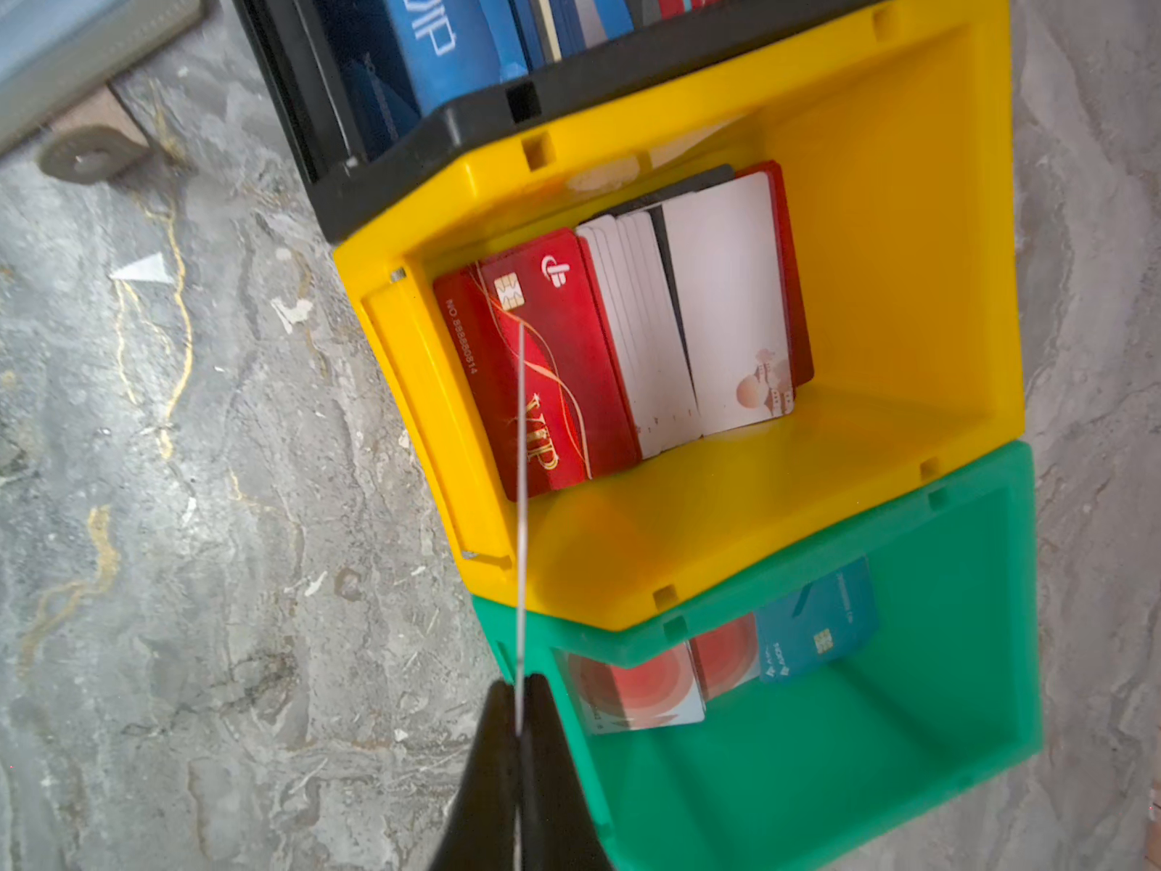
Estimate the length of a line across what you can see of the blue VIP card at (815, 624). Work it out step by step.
True span ≈ 5.8 cm
Edge pixels: (760, 652), (874, 596)
Apparent span = √((874 - 760)² + (652 - 596)²) = 127 px
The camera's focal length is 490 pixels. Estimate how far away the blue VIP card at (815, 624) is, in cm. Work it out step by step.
Distance from the camera = focal length × true span / apparent span = 490 × 5.8 / 127 = 22.4 cm
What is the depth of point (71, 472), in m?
0.18
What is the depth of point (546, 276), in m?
0.17
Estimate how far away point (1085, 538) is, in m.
0.27
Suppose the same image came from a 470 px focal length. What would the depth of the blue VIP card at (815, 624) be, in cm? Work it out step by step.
Distance from the camera = focal length × true span / apparent span = 470 × 5.8 / 127 = 21.5 cm
